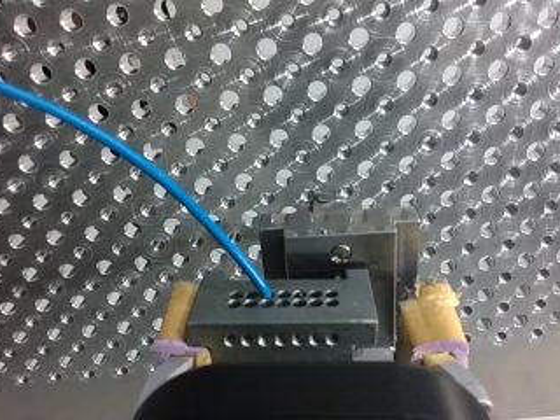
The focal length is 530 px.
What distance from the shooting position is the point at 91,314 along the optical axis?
0.29 metres

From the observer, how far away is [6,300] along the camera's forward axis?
291 mm

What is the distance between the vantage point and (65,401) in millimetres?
321

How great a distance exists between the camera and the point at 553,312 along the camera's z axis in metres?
0.28

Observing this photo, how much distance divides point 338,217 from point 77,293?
0.667ft

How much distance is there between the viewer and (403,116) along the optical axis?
0.24 metres

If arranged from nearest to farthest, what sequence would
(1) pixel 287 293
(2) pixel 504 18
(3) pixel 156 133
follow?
(1) pixel 287 293 → (2) pixel 504 18 → (3) pixel 156 133

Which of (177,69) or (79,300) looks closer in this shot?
(177,69)

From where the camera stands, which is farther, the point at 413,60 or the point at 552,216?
the point at 552,216

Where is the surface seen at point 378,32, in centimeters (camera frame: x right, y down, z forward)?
(4.2, -7.5, 22.3)

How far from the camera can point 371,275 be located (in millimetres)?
125

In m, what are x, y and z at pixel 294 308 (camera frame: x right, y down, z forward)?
(0.003, 0.021, 0.111)

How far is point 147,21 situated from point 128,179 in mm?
73

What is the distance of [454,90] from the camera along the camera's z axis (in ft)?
0.76

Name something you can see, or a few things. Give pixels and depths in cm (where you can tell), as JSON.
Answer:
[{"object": "dark grey connector", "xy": [284, 308], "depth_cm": 11.2}, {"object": "cable", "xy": [114, 142]}, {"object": "metal holder", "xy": [336, 240], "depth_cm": 12.3}]

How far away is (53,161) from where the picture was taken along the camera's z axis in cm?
25.5

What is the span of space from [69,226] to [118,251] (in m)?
0.03

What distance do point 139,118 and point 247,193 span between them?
6.0 cm
